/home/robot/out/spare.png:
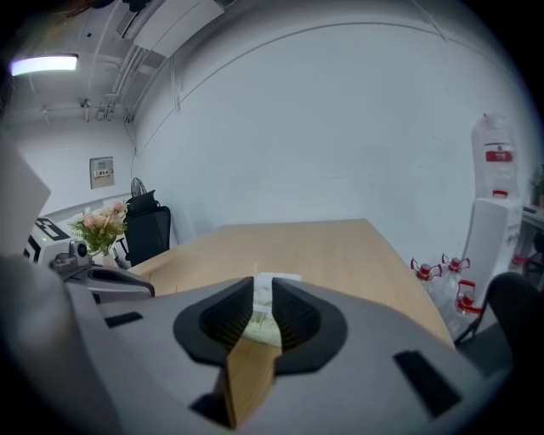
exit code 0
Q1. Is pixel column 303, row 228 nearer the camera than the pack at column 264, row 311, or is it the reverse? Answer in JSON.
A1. {"result": "pack at column 264, row 311"}

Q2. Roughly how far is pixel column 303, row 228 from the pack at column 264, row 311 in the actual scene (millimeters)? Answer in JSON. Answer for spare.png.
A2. {"result_mm": 511}

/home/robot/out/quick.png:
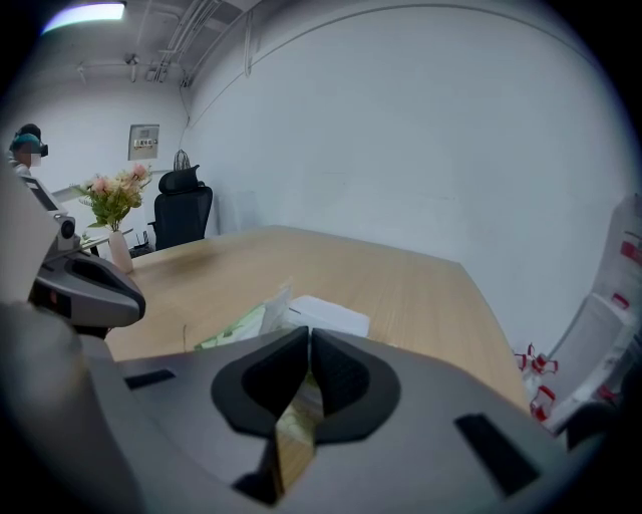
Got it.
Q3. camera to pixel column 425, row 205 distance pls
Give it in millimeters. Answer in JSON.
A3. {"result_mm": 489}

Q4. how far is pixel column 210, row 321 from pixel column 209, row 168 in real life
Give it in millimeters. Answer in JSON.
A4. {"result_mm": 1830}

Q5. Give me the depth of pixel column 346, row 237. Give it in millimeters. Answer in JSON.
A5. {"result_mm": 692}

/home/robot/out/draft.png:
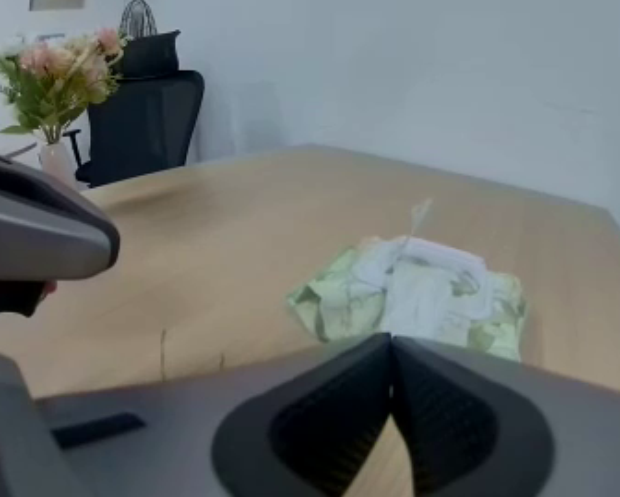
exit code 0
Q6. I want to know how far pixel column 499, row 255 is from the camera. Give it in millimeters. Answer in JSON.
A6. {"result_mm": 323}

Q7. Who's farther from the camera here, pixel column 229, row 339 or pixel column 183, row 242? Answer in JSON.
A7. {"result": "pixel column 183, row 242"}

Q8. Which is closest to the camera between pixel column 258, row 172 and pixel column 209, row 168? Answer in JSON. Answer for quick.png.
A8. {"result": "pixel column 258, row 172"}

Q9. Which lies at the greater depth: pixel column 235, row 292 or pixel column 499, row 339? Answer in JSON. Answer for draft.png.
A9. {"result": "pixel column 235, row 292"}

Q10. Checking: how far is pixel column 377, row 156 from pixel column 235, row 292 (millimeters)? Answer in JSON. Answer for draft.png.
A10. {"result_mm": 671}

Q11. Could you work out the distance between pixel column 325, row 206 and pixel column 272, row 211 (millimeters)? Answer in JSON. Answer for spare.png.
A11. {"result_mm": 322}

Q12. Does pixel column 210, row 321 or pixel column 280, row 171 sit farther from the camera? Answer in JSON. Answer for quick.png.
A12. {"result": "pixel column 280, row 171"}

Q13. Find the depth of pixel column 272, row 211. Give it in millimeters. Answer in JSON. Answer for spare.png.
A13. {"result_mm": 815}

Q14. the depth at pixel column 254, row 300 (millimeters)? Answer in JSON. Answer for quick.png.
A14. {"result_mm": 255}

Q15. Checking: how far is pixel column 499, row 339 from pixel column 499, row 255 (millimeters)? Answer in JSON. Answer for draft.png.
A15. {"result_mm": 220}

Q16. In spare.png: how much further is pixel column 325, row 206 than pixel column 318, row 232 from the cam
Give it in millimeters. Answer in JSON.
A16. {"result_mm": 123}

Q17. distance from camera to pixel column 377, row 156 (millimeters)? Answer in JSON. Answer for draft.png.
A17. {"result_mm": 815}

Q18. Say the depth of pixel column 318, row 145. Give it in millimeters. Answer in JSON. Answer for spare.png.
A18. {"result_mm": 609}

